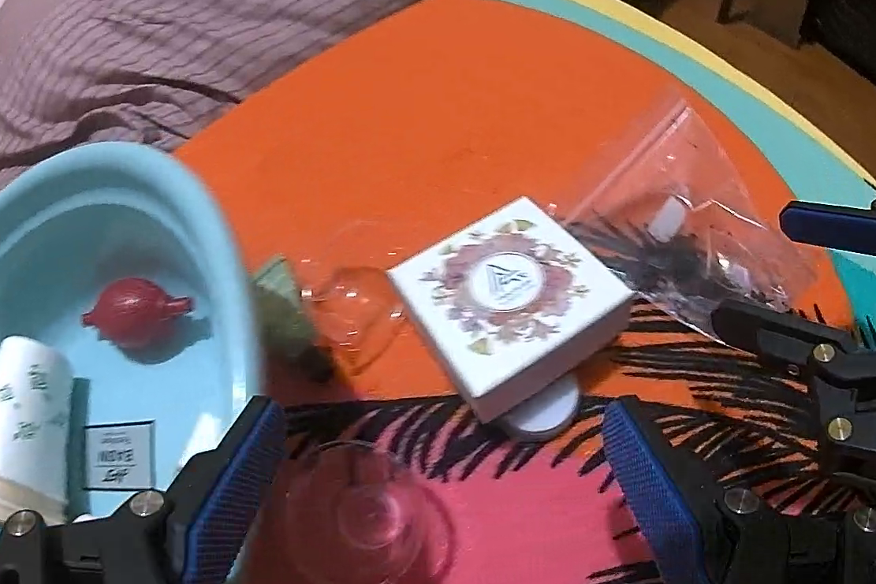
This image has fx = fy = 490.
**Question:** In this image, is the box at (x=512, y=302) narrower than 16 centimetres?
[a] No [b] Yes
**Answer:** b

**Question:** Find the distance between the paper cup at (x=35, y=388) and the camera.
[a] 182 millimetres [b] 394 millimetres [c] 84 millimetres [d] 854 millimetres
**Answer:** a

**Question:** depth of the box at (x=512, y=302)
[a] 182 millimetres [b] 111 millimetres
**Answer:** a

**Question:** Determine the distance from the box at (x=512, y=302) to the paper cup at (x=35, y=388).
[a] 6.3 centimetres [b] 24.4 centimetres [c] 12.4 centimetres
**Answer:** b

